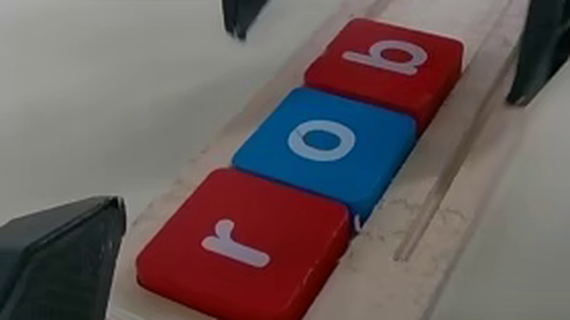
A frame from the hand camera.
What's the actual width across the block seen at (247, 253), in cm?
3.1
depth of the block seen at (247, 253)
I need it in cm.
13.9
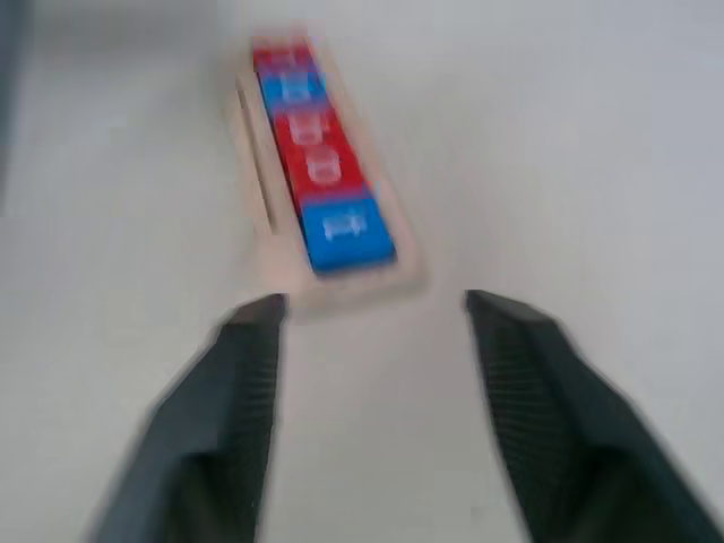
depth of the block seen at (345, 231)
I need it in cm.
18.9
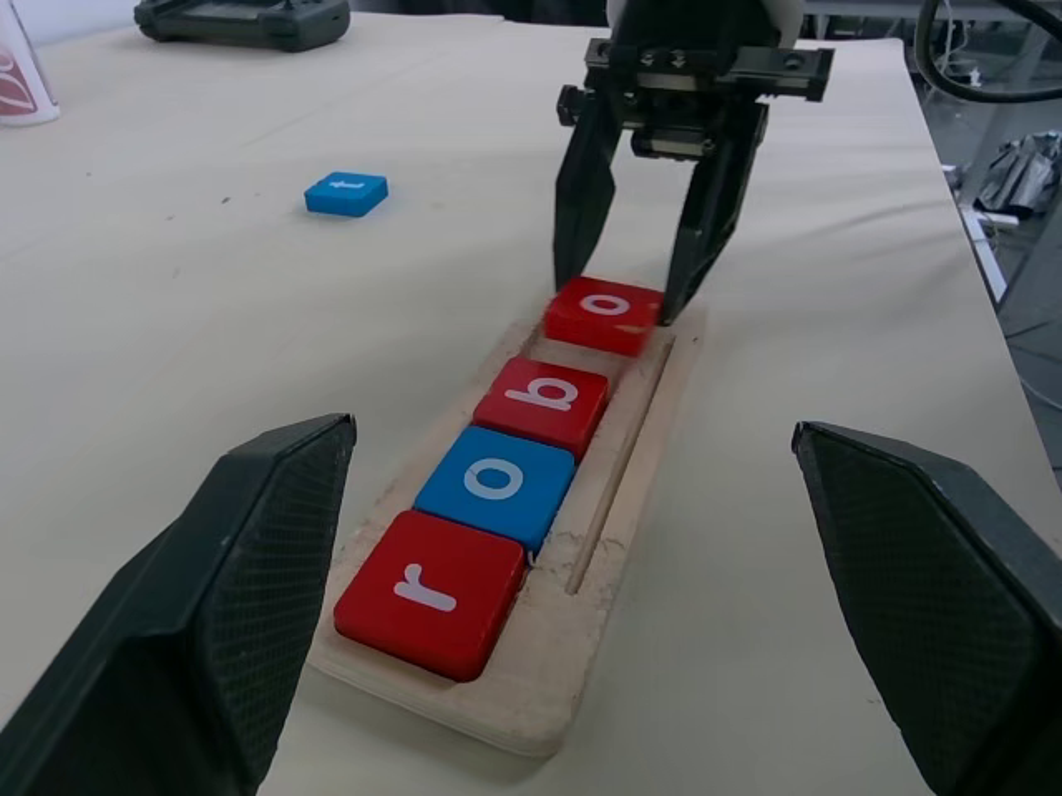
depth of the block seen at (428, 597)
I need it in cm.
12.5
